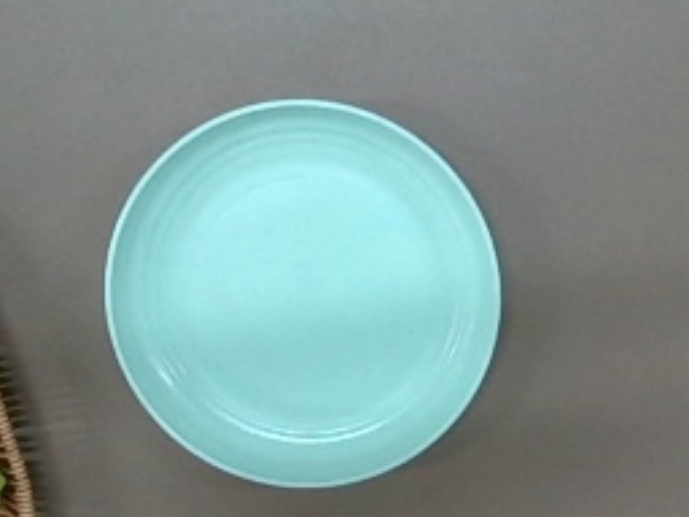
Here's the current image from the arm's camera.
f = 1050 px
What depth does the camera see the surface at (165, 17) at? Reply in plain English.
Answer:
About 52.9 cm from the camera.
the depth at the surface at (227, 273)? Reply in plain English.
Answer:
Around 54.3 cm.
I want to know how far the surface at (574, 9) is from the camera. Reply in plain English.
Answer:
About 51.6 cm.
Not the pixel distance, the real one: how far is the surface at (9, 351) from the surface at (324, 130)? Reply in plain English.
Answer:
Around 20.5 cm, point to point.
